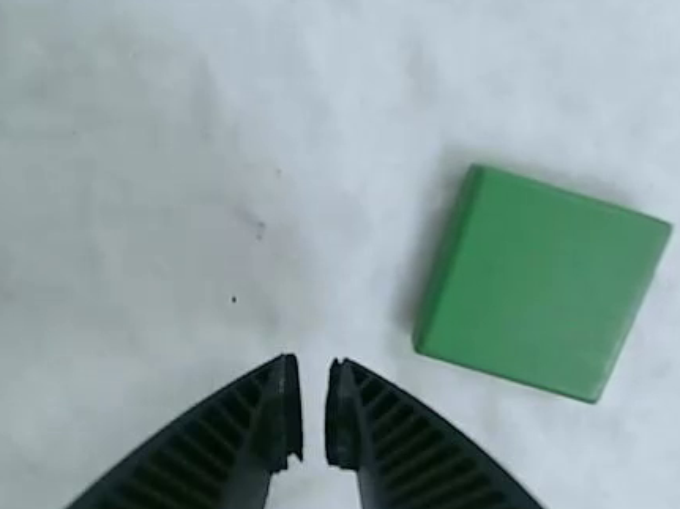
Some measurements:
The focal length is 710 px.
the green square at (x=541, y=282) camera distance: 0.13 m
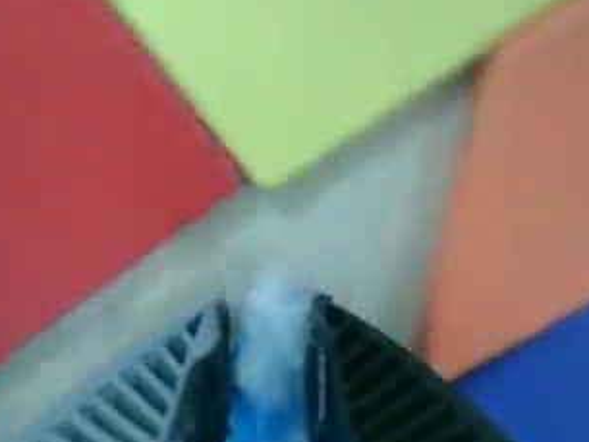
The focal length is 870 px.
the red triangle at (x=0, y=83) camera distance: 0.11 m
